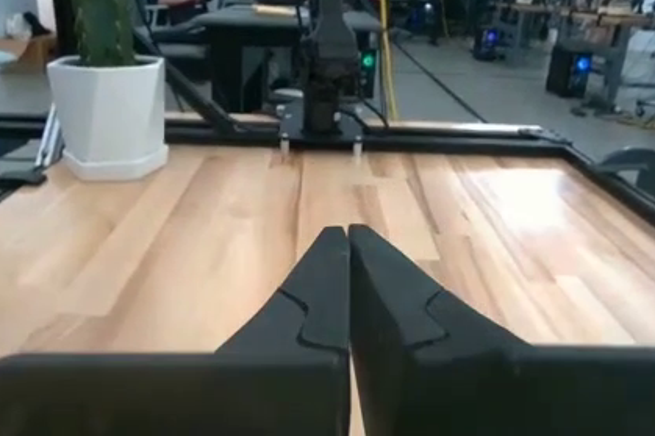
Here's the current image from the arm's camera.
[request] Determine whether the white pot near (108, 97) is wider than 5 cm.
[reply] Yes
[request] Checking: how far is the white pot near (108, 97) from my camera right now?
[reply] Around 58.3 cm
